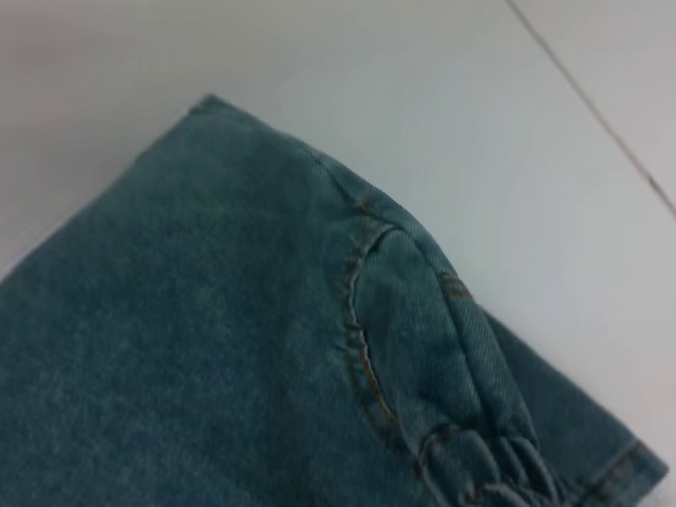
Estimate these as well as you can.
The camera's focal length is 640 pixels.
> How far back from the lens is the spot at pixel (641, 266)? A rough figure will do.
34 centimeters.
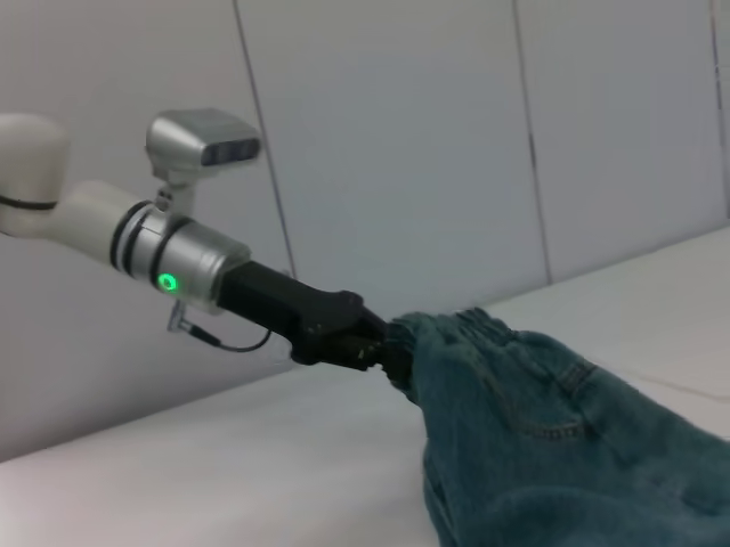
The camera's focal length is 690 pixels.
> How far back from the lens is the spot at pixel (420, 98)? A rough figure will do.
89 centimeters.
